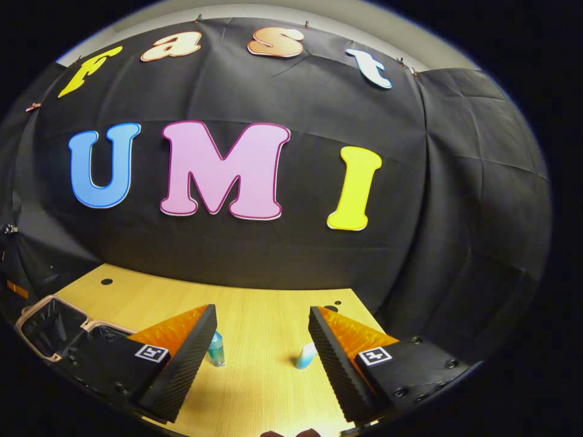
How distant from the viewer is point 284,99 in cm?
49.5

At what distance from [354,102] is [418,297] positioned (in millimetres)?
910

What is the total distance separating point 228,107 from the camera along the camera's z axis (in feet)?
1.506

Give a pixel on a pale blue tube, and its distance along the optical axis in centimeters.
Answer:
(306, 356), 30.9 centimeters

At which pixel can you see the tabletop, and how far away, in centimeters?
[260,315], 53.1 centimeters

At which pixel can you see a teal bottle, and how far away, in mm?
(216, 349), 267 mm

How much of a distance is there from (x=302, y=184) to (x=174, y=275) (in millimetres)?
564

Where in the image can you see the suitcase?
(54, 324)

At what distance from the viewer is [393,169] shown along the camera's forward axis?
641mm

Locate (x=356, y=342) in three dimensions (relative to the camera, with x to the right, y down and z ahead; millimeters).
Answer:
(40, 77, 84)

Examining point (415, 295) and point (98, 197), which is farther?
point (415, 295)

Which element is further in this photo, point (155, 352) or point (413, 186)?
point (413, 186)

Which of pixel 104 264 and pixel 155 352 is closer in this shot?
pixel 155 352

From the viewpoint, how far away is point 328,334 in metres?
0.096

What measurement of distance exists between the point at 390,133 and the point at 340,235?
481mm

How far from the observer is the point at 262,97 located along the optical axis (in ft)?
1.565

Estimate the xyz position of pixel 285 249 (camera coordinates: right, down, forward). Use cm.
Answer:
(-1.7, 11.5, 62.3)

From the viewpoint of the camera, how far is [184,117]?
0.432m

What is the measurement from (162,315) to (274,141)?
2.148 ft

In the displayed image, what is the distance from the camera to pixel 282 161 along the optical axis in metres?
0.537

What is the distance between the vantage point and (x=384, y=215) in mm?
677
